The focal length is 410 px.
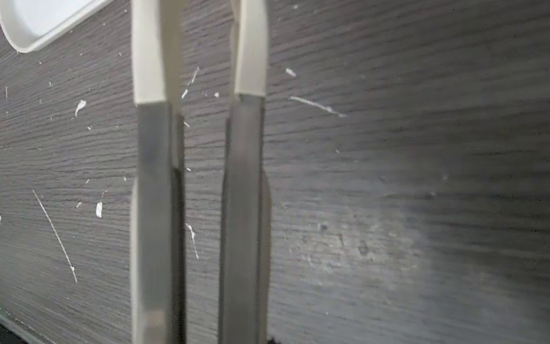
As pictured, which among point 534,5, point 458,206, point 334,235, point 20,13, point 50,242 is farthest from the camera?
point 50,242

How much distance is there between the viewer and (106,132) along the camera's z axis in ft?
0.72

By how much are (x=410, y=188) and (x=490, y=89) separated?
34 millimetres

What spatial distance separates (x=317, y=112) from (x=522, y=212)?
0.06m

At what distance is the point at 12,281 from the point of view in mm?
365

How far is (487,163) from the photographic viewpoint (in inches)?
4.73

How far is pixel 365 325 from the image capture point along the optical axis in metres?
0.15

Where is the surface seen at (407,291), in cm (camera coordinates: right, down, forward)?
(3.9, 3.4, 14.1)

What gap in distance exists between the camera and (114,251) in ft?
0.79

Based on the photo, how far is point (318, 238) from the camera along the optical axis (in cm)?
15.5

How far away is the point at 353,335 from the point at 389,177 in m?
0.06

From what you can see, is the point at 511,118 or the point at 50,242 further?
the point at 50,242

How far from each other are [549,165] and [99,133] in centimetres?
20.2

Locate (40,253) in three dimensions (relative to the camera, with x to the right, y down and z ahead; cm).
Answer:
(-19.2, 6.3, 31.1)

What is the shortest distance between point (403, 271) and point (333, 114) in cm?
5.1

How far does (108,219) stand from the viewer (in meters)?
0.24

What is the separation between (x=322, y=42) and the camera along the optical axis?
0.14 metres

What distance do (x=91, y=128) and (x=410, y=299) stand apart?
0.18 metres

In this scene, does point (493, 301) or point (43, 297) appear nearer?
point (493, 301)

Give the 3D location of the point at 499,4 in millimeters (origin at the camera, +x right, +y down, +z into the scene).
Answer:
(54, -39, 110)

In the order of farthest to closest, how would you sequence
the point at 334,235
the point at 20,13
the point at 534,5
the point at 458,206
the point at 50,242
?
the point at 50,242 > the point at 20,13 > the point at 334,235 > the point at 458,206 > the point at 534,5

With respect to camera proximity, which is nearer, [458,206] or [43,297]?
[458,206]

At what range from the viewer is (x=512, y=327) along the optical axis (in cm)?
12.7
